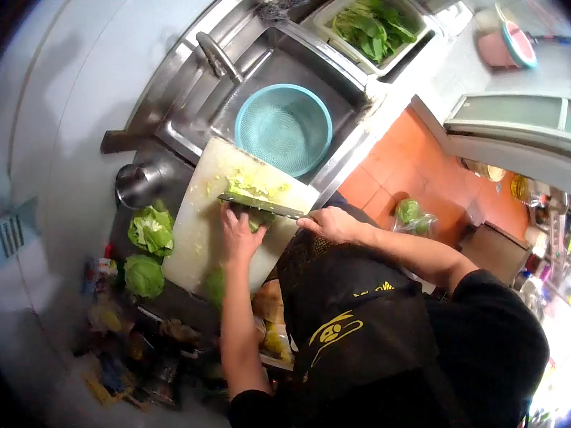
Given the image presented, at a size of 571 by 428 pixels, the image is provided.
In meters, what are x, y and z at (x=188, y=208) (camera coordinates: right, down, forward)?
(-0.273, -0.015, 0.575)

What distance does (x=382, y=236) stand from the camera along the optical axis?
0.40 meters

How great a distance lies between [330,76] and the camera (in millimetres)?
648

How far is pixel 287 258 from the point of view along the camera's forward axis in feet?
2.28

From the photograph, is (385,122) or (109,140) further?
(385,122)

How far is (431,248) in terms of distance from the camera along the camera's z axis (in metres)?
0.34

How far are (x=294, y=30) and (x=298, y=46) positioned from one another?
16.3cm

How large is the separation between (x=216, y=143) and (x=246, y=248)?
0.29 m

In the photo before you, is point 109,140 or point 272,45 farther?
point 272,45

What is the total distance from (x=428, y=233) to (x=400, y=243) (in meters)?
1.12

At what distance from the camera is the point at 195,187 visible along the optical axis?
563 mm

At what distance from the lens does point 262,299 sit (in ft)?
3.60

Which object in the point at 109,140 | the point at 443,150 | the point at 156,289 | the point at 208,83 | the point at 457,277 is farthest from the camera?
the point at 443,150

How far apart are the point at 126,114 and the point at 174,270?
0.48 meters

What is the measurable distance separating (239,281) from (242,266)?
0.04 meters

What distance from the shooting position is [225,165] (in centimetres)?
55.8

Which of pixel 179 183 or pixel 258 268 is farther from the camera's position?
pixel 258 268

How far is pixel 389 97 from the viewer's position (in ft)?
1.69

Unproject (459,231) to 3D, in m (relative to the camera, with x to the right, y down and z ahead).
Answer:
(1.411, 0.142, 1.372)

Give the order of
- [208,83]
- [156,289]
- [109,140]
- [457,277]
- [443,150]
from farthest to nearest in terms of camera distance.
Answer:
1. [443,150]
2. [156,289]
3. [208,83]
4. [109,140]
5. [457,277]

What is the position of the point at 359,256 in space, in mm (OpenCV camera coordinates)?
(158, 92, 448)

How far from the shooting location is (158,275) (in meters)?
0.57

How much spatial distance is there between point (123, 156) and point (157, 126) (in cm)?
13.9
